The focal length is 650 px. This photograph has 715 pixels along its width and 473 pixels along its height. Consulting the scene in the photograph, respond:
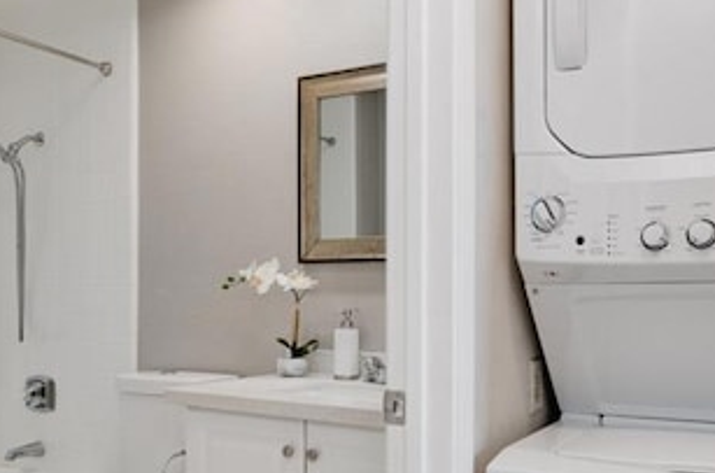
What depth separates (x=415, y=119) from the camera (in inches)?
43.0

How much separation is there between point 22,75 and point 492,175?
2659 millimetres

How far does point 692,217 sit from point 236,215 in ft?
5.71

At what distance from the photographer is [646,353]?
3.86 feet

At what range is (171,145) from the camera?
2.67 m

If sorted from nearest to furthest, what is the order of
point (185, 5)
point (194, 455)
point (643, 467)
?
point (643, 467), point (194, 455), point (185, 5)

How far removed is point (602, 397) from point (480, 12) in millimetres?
776

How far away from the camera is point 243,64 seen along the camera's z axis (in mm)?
2504

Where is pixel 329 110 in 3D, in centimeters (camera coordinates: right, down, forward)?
(-8, -42, 229)

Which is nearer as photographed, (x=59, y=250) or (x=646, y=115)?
(x=646, y=115)

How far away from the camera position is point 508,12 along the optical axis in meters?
1.29

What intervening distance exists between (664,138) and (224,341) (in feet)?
5.87

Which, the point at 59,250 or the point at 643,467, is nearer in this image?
the point at 643,467

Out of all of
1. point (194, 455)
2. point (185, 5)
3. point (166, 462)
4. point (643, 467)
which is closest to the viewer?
point (643, 467)

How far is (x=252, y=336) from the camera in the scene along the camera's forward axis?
238 centimetres

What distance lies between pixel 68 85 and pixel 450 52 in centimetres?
234

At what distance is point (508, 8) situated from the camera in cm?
130

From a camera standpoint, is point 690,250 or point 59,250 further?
point 59,250

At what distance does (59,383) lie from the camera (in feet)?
9.43

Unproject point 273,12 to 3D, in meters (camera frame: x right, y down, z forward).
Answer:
(-0.28, -0.78, 2.46)

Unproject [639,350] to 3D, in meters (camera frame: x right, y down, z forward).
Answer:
(0.54, 0.22, 1.18)

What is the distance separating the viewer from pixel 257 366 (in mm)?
2357

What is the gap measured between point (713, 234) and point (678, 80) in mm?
265
